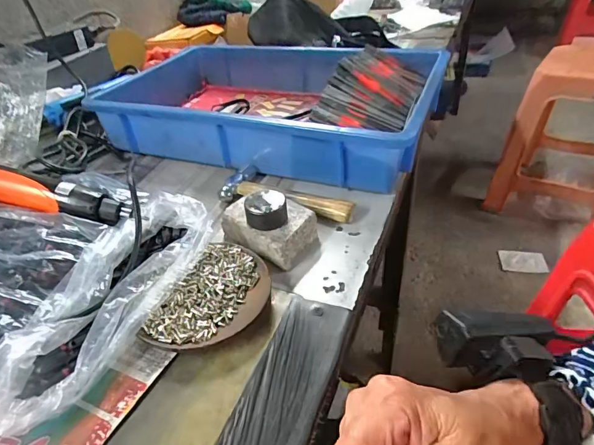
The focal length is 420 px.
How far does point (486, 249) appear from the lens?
4.528ft

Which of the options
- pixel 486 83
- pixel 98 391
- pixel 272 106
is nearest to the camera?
pixel 98 391

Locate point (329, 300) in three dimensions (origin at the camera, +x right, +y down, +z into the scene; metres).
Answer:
(0.026, 0.064, 0.347)

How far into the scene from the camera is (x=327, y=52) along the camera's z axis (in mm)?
684

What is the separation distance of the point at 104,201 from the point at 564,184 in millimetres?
1434

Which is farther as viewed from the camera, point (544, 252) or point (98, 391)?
point (544, 252)

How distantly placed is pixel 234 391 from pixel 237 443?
4.1 cm

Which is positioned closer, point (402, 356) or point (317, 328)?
point (317, 328)

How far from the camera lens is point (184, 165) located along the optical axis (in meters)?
0.552

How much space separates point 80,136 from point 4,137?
9.2 cm

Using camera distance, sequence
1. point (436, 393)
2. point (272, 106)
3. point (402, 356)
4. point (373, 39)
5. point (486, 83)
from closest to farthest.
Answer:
point (436, 393) → point (272, 106) → point (373, 39) → point (402, 356) → point (486, 83)

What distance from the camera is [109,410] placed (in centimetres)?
27.0

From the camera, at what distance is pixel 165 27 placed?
3.262 feet

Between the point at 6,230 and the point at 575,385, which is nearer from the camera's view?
the point at 575,385

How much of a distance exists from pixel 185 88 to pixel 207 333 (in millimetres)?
608

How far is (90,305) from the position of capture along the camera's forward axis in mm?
317

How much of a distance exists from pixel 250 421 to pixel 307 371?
1.97 inches

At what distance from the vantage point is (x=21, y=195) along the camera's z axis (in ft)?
1.243

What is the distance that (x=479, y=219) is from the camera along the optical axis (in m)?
1.577

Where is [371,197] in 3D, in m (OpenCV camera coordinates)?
(0.079, -0.027, 0.461)

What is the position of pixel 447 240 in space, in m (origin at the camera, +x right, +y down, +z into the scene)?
(0.489, 0.060, 1.424)

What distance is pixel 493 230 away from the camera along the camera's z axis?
1474 millimetres

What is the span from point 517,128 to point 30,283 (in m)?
1.394
